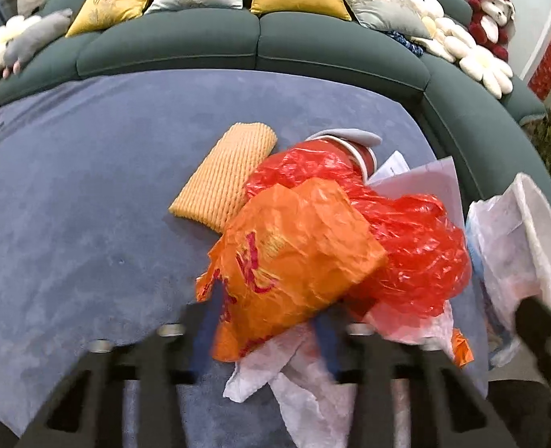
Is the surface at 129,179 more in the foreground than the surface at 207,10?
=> yes
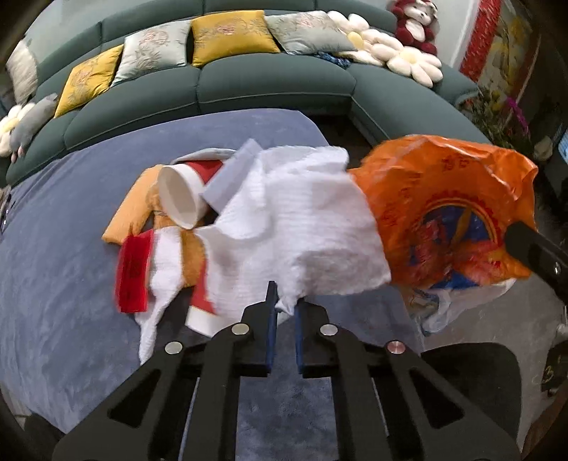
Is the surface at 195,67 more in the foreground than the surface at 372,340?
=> no
